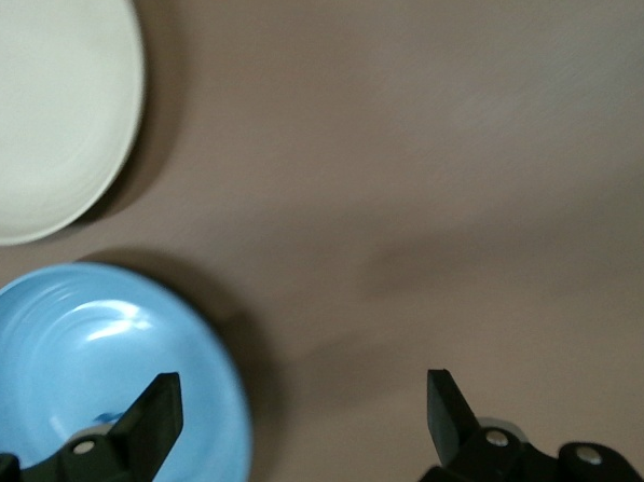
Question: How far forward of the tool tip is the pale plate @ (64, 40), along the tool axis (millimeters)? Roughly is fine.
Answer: Something like 88 millimeters.

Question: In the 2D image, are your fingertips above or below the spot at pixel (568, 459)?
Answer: The fingertips appear above the spot at pixel (568, 459) in the 2D image.

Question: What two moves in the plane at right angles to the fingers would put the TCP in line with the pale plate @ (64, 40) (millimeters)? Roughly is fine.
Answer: Approximately 140 millimeters to the left and 155 millimeters up.

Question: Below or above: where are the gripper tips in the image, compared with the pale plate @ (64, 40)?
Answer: In the image, the gripper tips are below the pale plate @ (64, 40).

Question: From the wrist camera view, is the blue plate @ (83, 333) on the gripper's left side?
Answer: yes

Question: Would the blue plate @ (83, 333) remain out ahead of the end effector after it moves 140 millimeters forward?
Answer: no

